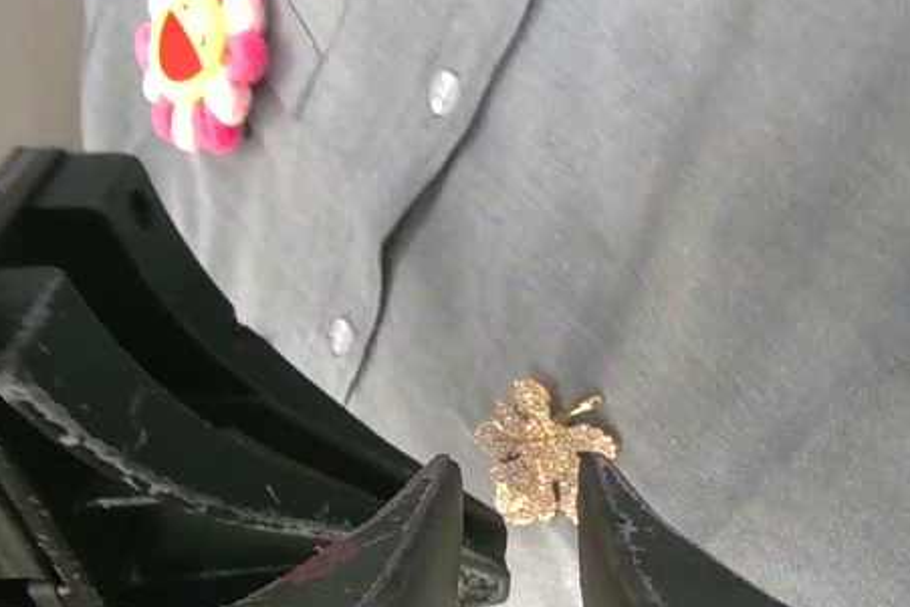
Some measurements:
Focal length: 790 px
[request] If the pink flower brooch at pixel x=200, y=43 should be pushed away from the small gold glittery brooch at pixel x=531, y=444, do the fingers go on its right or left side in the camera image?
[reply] right
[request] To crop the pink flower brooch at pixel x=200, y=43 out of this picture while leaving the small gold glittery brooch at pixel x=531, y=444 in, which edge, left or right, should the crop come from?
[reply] left
